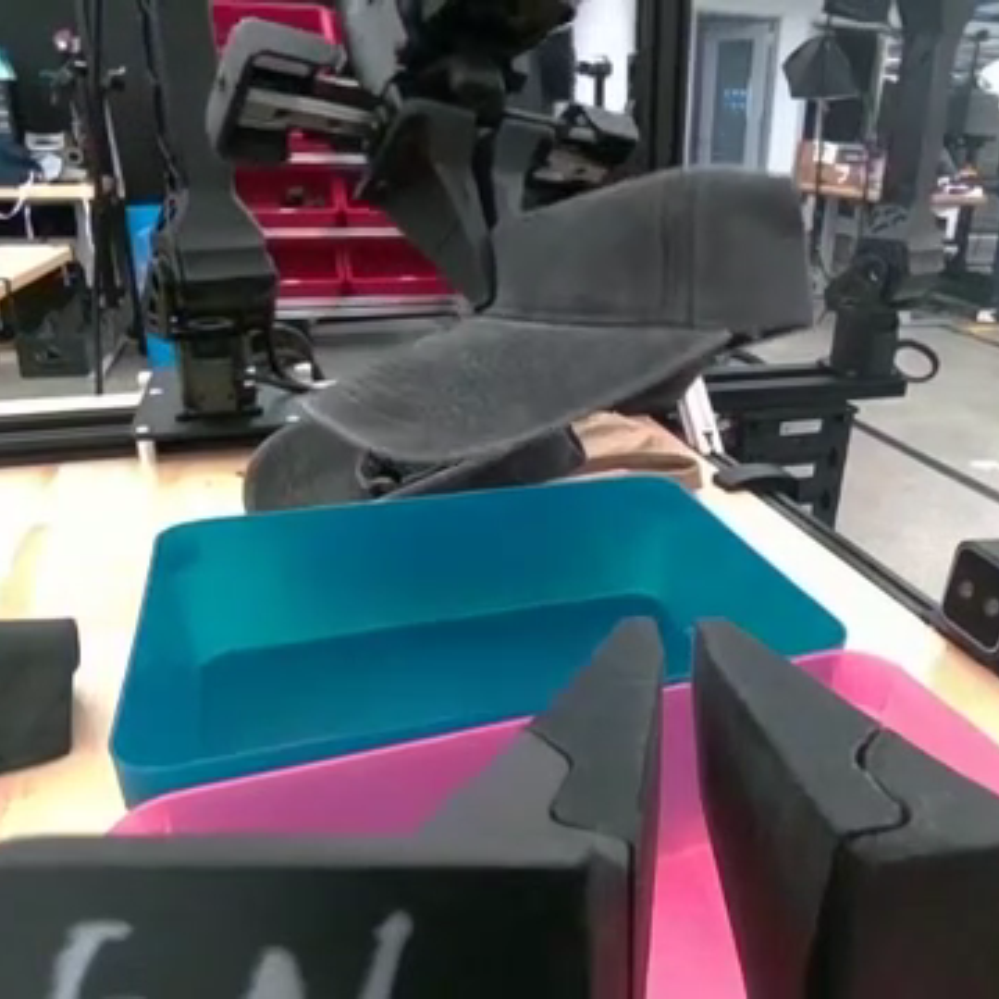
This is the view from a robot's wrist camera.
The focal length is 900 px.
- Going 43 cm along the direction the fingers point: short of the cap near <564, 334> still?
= No.
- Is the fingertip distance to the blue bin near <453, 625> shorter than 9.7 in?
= No.
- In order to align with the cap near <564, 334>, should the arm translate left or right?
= left
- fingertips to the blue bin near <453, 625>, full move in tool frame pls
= Left by 8.9 cm / down by 16.9 cm / forward by 33.5 cm.
